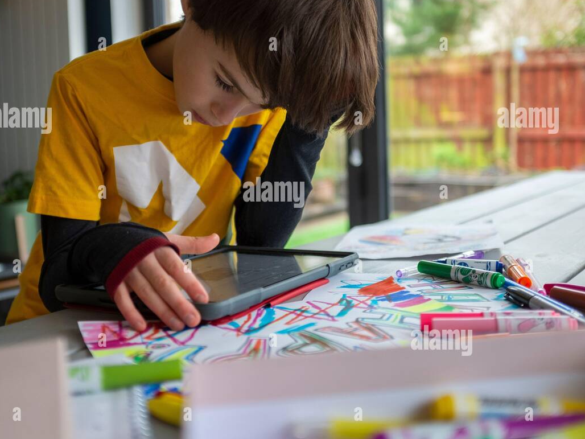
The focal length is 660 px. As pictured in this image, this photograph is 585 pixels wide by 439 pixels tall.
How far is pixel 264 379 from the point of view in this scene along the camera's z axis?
33cm

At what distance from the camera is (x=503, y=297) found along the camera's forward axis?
604 mm

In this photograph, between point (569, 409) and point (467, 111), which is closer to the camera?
point (569, 409)

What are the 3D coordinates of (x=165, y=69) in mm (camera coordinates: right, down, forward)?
(-173, -204, 890)

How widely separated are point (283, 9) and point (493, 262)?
34 centimetres

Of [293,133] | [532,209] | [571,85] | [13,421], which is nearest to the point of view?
[13,421]

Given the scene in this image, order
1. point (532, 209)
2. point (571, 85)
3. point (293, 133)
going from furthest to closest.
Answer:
point (571, 85) > point (532, 209) > point (293, 133)

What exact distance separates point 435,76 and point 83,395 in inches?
121

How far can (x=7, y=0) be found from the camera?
2537 mm

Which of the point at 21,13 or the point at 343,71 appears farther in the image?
the point at 21,13

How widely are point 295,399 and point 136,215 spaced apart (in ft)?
1.99

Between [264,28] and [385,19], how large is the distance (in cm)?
148

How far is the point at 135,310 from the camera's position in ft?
1.70

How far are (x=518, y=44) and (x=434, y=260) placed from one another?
2.47 m

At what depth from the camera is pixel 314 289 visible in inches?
25.1

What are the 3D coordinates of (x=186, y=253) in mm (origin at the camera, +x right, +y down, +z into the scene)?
(-105, 33, 652)

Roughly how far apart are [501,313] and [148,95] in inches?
21.7

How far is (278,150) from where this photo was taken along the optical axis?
3.07 ft

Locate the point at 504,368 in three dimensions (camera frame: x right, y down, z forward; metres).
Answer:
(0.12, 0.08, 0.38)

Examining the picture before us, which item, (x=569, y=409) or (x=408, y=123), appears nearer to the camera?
(x=569, y=409)

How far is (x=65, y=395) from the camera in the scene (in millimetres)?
313

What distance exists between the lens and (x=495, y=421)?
33cm

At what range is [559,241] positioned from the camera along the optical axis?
90 centimetres
